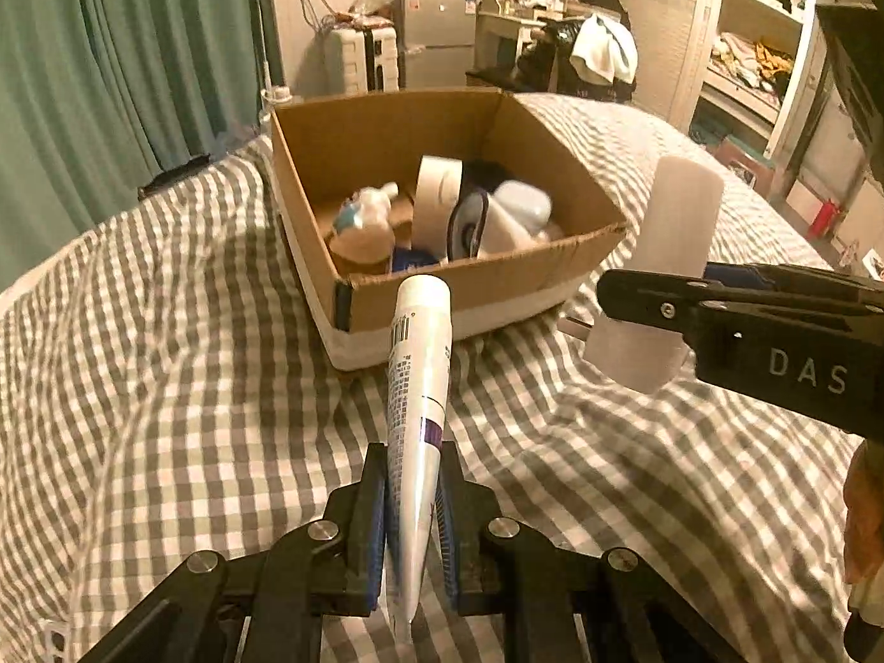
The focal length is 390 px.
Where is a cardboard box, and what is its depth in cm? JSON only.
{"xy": [549, 301], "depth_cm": 28.9}
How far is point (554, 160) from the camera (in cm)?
28.5
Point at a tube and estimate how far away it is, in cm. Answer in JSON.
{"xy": [417, 391], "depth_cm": 10.6}
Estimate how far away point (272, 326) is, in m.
0.263
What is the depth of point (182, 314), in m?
0.265
